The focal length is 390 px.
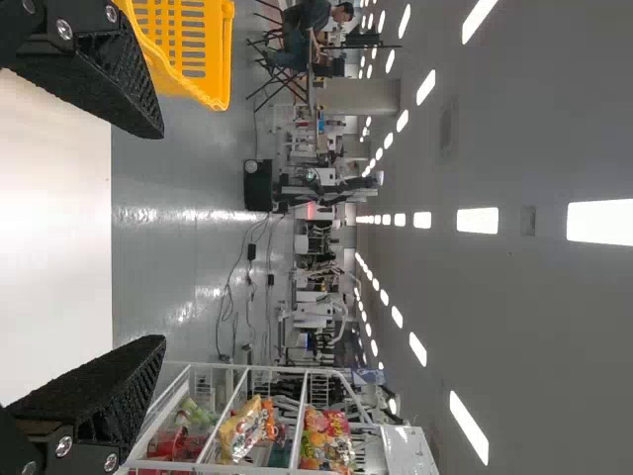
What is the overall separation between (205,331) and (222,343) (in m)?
0.56

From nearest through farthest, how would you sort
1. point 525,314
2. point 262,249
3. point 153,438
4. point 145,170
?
1. point 153,438
2. point 145,170
3. point 525,314
4. point 262,249

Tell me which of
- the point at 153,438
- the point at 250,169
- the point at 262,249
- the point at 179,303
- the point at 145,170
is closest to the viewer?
the point at 153,438

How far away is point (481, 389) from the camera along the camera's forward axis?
4238 millimetres

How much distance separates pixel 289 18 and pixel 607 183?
3645 millimetres

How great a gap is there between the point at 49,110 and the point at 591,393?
124.15 inches

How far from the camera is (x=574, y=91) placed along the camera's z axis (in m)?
2.76

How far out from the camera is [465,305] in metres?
4.72

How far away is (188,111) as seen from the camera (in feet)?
8.96

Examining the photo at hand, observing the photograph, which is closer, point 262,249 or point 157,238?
point 157,238

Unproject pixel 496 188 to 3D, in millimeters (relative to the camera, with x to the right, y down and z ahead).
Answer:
(1788, -479, 3968)

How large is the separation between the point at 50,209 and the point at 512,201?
3820 millimetres

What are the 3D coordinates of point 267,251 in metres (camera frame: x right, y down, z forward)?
(-0.812, 0.253, 5.952)

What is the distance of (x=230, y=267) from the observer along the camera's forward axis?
156.34 inches

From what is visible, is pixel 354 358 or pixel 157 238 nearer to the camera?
pixel 157 238

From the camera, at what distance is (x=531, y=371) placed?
10.622ft

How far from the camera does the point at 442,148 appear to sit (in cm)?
565.8

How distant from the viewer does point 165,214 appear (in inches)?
94.52

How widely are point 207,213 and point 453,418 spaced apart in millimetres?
4142

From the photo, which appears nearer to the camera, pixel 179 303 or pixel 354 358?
pixel 179 303

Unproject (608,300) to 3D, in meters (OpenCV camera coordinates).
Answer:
(1.772, 0.402, 2.377)

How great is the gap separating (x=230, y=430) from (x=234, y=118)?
3285 mm

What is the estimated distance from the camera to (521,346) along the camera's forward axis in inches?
133.53
